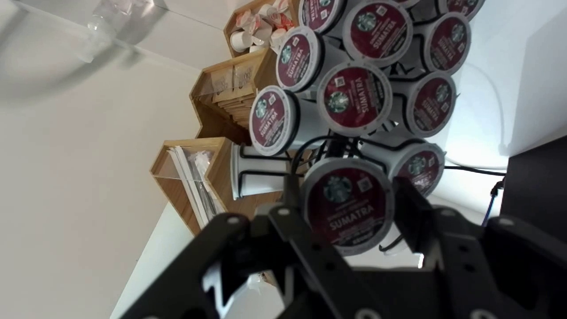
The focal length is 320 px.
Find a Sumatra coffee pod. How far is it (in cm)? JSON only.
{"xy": [348, 208], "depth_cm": 15.2}
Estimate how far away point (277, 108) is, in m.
0.224
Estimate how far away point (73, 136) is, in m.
0.574
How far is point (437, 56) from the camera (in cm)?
25.5
